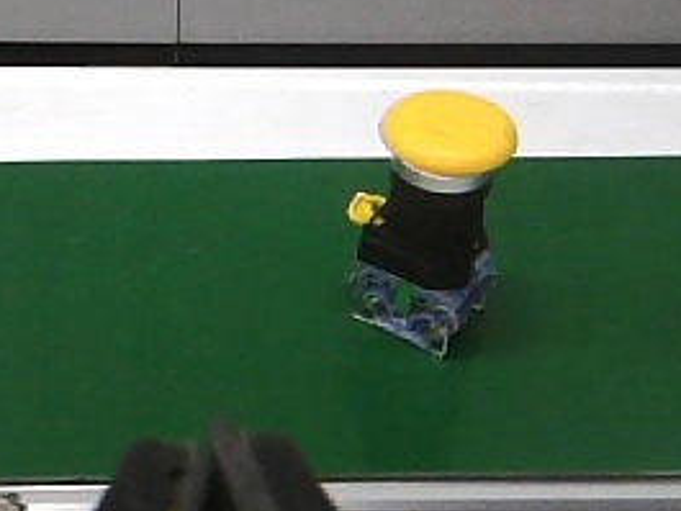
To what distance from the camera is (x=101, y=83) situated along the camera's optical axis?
0.617 m

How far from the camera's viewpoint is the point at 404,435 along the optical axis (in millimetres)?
360

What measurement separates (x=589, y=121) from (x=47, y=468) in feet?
1.207

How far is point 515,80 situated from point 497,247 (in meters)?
0.237

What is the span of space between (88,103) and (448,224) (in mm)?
296

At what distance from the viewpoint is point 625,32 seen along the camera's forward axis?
66.0 cm

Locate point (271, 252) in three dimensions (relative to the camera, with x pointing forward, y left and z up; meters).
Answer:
(0.418, 0.023, 0.001)

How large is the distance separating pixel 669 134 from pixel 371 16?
0.503 ft

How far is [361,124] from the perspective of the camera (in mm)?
606

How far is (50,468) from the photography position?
0.339 metres

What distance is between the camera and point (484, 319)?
0.401 meters

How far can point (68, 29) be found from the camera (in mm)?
620

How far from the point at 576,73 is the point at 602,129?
5.0cm

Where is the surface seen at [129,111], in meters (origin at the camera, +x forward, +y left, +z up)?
(0.599, 0.101, 0.069)

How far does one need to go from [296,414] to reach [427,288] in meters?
0.053

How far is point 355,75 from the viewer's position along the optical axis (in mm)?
641

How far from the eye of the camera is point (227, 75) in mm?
632

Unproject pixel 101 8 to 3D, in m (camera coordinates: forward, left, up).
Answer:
(0.614, 0.118, 0.123)
